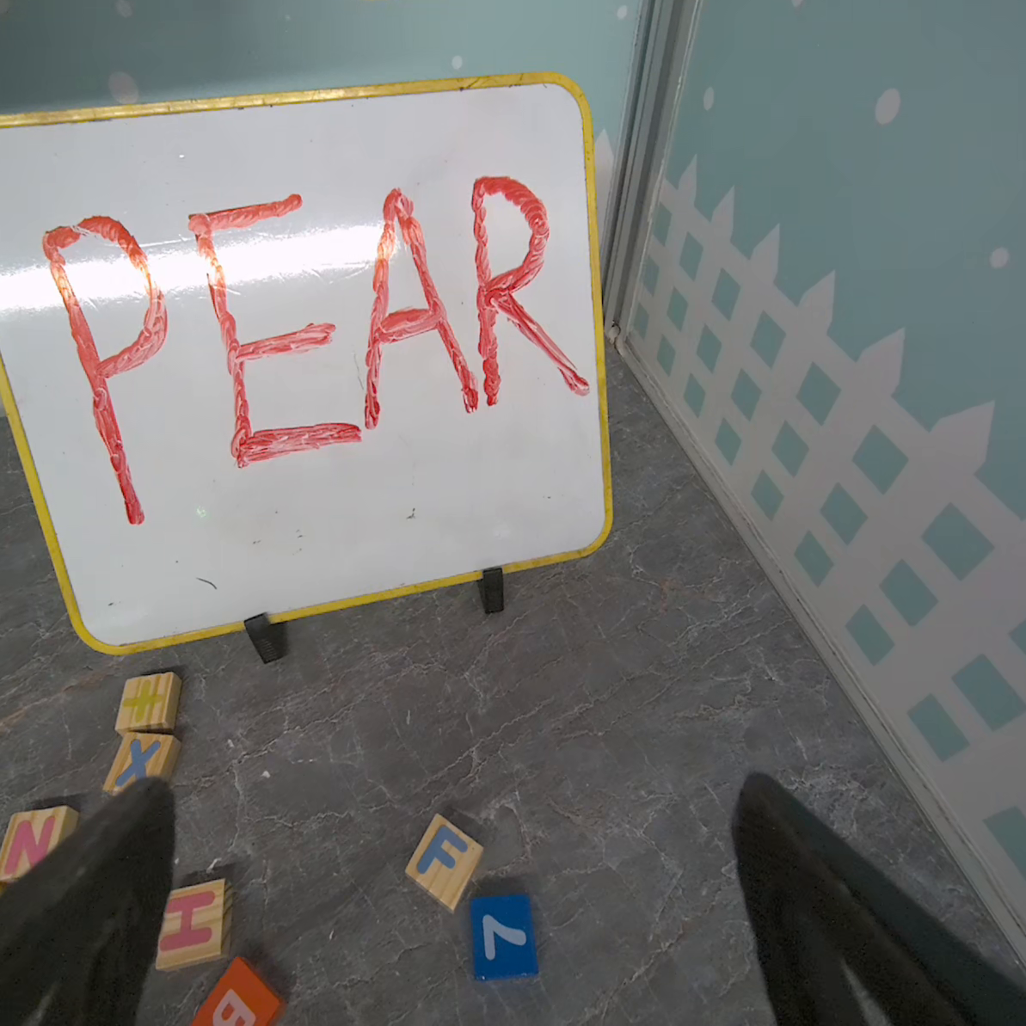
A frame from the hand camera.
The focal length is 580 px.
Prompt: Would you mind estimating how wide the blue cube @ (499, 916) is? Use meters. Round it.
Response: 0.03 meters

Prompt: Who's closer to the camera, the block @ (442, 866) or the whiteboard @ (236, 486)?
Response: The block

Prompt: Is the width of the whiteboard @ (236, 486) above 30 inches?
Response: Nope

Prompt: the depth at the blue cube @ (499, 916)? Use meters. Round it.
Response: 0.28 meters

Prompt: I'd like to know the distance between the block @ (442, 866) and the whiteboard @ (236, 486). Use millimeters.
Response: 230 millimeters

